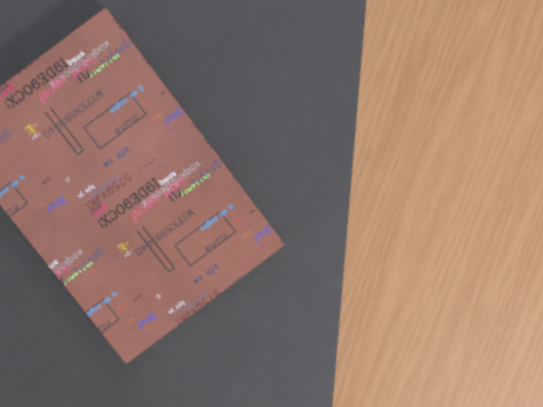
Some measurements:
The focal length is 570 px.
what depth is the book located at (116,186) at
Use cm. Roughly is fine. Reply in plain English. The camera is separated from the book located at (116,186) by 39 centimeters.
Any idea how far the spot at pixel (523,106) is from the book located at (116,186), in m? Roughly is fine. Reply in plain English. The actual distance between the spot at pixel (523,106) and the book located at (116,186) is close to 0.30 meters.
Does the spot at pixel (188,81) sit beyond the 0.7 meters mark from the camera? no
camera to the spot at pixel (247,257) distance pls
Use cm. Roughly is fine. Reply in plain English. Seen from the camera, the spot at pixel (247,257) lies at a depth of 40 centimeters.
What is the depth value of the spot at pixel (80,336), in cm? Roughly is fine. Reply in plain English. The camera sees the spot at pixel (80,336) at a depth of 41 centimeters.
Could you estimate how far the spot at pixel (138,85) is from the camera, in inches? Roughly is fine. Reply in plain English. From where the picture was taken, the spot at pixel (138,85) is about 15 inches away.
